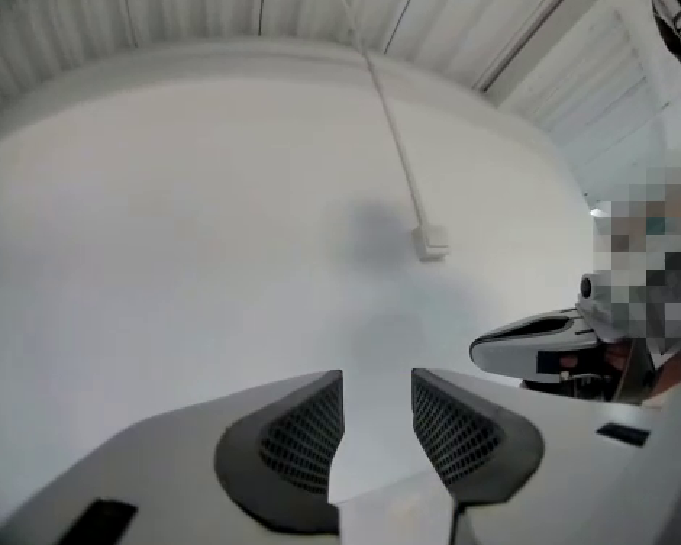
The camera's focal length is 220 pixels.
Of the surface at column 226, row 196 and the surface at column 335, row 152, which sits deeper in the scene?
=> the surface at column 335, row 152
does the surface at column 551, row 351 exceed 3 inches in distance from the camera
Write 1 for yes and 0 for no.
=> 1
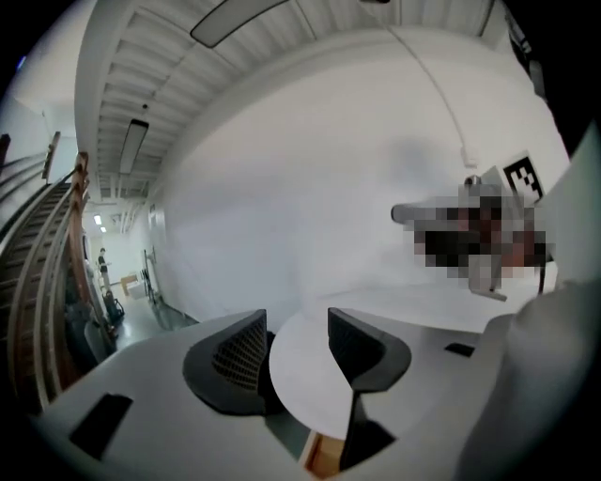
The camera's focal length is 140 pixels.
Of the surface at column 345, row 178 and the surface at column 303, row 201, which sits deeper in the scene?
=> the surface at column 303, row 201
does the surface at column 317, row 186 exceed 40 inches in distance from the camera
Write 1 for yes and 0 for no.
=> 0
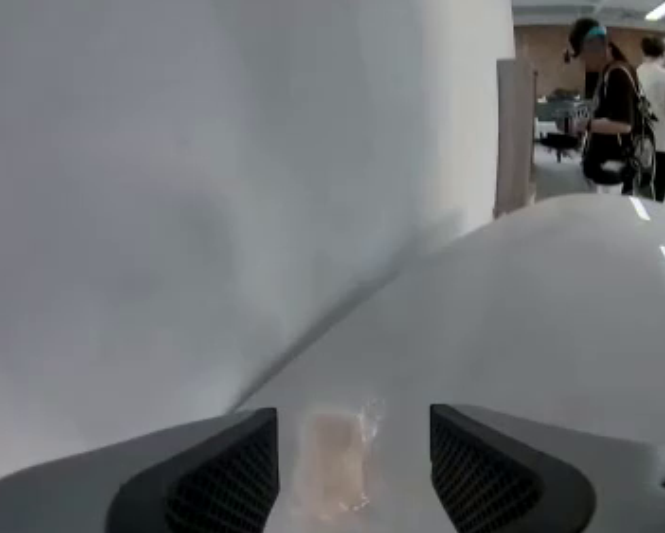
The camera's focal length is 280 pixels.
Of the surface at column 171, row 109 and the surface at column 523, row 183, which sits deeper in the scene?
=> the surface at column 523, row 183
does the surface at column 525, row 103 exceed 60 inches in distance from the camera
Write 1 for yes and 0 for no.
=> 0
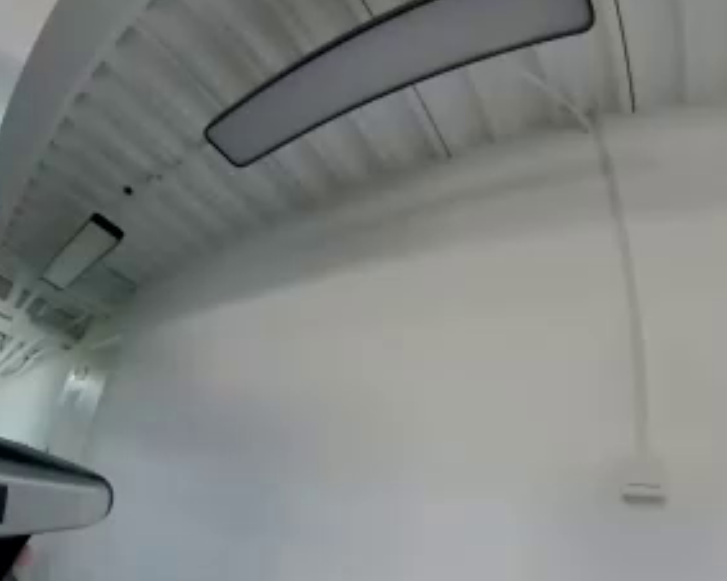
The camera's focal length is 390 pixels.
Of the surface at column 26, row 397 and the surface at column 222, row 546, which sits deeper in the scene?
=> the surface at column 26, row 397
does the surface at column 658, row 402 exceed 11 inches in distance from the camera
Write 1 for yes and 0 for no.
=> 1
